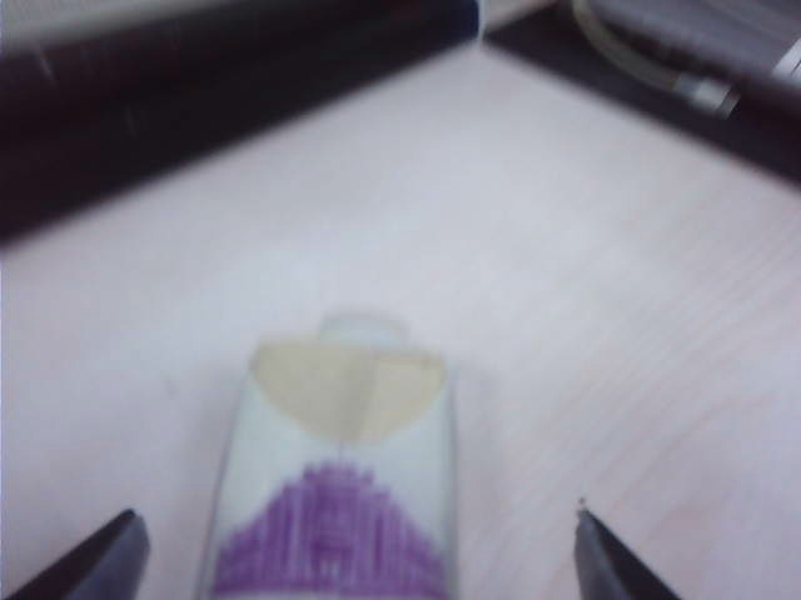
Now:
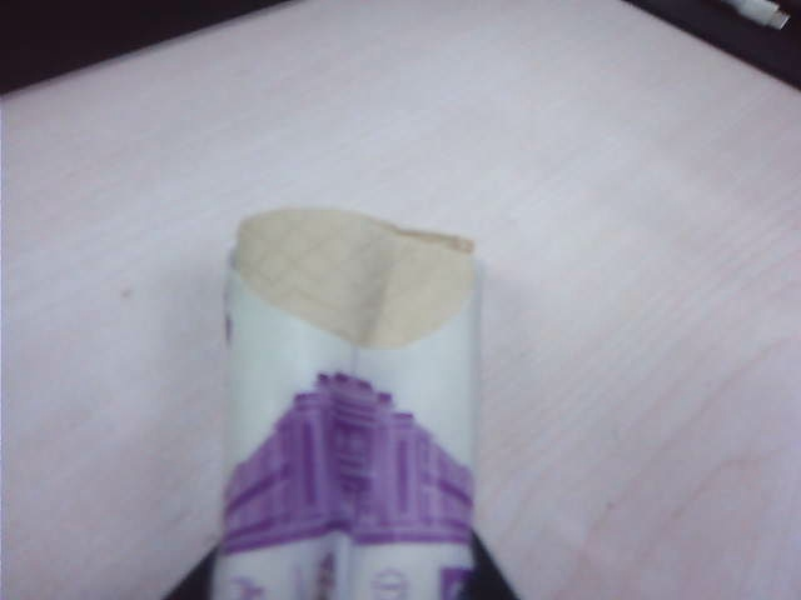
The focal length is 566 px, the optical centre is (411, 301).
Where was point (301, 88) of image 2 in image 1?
[308, 204]
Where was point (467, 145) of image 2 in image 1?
[449, 244]
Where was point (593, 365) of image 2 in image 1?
[558, 432]
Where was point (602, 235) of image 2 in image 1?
[566, 316]
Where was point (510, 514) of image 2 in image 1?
[486, 564]
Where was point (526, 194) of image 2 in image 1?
[500, 284]
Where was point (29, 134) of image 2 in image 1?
[88, 260]
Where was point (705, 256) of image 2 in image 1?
[657, 330]
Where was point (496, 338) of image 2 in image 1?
[474, 412]
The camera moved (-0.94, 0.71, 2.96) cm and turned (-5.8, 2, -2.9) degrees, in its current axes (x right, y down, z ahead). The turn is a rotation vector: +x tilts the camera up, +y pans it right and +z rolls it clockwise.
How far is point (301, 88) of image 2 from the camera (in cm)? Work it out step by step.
Same point in image 1: (308, 204)
Lens distortion: small
Corrected for the turn = (308, 204) rotated by (5.8, -2, 2.9) degrees = (291, 137)
Parallax in y = 137 - 88 = 49 px
Pixels from centre = 137 - 301 = -164 px
Depth = (focal length · move down - pixels from centre · move ahead) / parallax = (566 · 0.71 - (-164) · 2.96) / 49 = (401.86 - (-485.44)) / 49 = 887.3 / 49 = 18.1 cm
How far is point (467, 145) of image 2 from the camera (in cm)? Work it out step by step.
Same point in image 1: (449, 244)
Lens distortion: small
Corrected for the turn = (449, 244) rotated by (5.8, -2, 2.9) degrees = (434, 187)
Parallax in y = 187 - 145 = 42 px
Pixels from centre = 187 - 301 = -114 px
Depth = (focal length · move down - pixels from centre · move ahead) / parallax = (566 · 0.71 - (-114) · 2.96) / 42 = (401.86 - (-337.44)) / 42 = 739.3 / 42 = 17.6 cm
